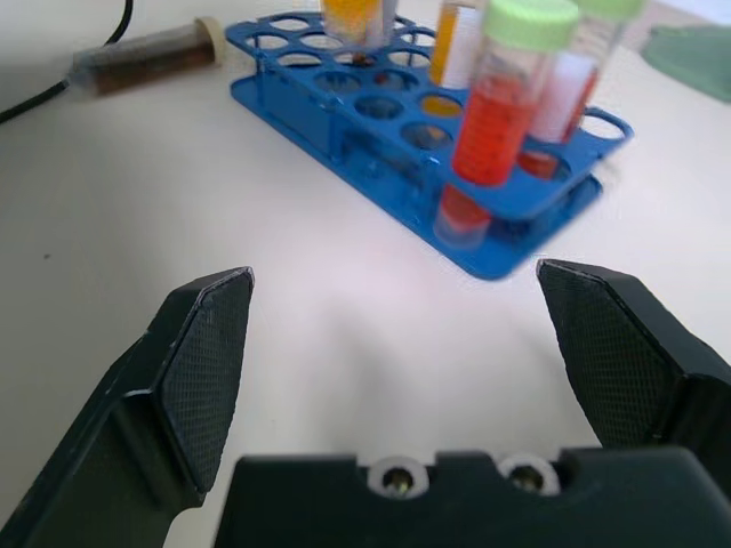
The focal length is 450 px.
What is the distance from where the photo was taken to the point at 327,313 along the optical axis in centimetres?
20.0

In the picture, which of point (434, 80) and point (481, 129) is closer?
point (481, 129)

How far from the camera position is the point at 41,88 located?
0.301 m

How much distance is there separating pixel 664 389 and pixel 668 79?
46.2 cm

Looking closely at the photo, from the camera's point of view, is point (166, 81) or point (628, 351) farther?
point (166, 81)

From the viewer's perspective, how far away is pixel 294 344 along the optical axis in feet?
0.615

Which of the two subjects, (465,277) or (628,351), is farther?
(465,277)

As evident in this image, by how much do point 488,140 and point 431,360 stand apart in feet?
0.317

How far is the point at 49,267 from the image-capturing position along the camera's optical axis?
202 mm

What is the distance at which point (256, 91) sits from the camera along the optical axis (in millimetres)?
319

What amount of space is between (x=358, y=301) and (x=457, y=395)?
0.060m

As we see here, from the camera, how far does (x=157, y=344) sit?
0.066 m

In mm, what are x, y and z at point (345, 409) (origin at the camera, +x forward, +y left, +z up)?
(171, 6, -51)

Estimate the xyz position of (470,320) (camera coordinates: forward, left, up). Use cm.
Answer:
(20.6, -4.9, -2.1)

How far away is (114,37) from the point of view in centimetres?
35.6

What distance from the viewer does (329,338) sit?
19.1 centimetres

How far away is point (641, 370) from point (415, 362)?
0.123 m

